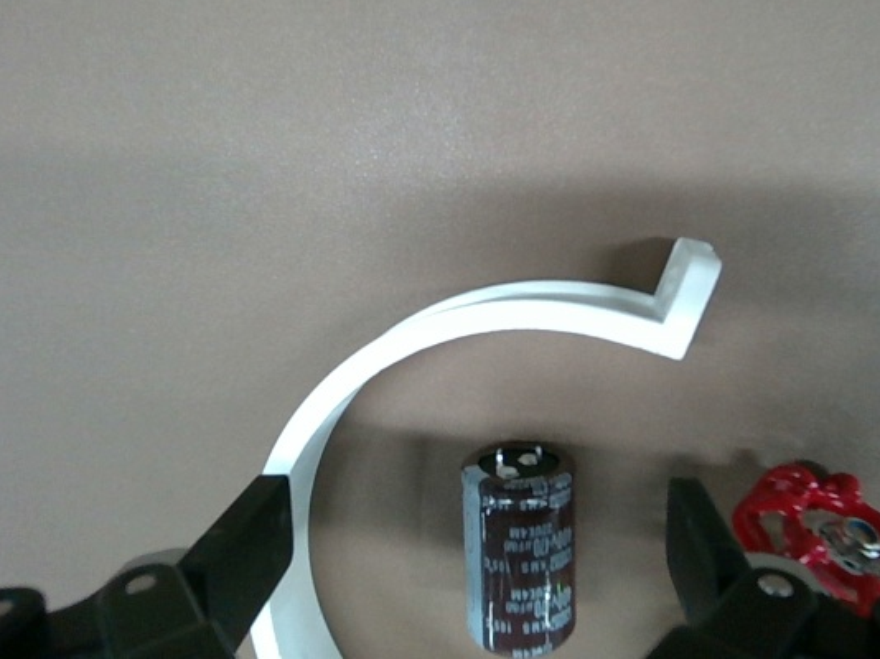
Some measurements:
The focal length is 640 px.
Prompt: The electrolytic capacitor — how much sideways and how much up or down to line up?
Response: Right 1.0cm, down 0.5cm

Prompt: The white bracket — how much sideways and how much up or down to line up?
Response: Right 0.1cm, up 5.0cm

Prompt: Tell me whether the red valve sits left of the fingers. Reply YES or NO.
Response: NO

